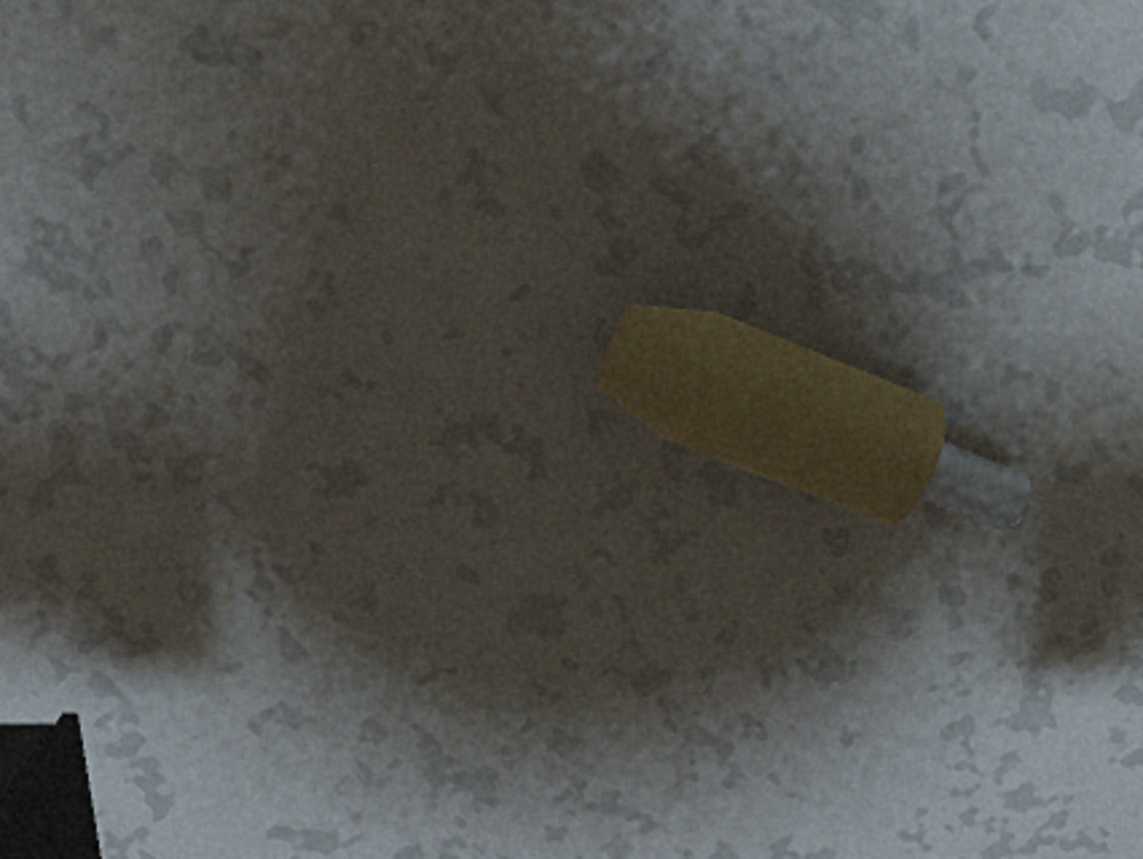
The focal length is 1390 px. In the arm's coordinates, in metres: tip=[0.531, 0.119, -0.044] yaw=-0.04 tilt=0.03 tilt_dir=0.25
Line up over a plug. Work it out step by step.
Plug: at (800, 417)
Spot straight below the gripper: (617, 618)
Error right in the image ≈ 0.014 m
Error up in the image ≈ 0.026 m
Image right, in the arm's axes = (cos(yaw), sin(yaw)) = (cos(-0.04), sin(-0.04)) = (0.999, -0.040)
Image up, in the arm's axes = (-sin(yaw), cos(yaw)) = (0.040, 0.999)
Move = error right × image right + error up × image up = 0.014 × (0.999, -0.040) + 0.026 × (0.040, 0.999) = (0.015, 0.025) m
New position = tip + move = (0.531, 0.119) + (0.015, 0.025) = (0.546, 0.144) m
Distance to move = √(0.015² + 0.025²) = 0.029 m
Lined up before moving (within 0.02 m)? 0.029 ≥ 0.02, so no
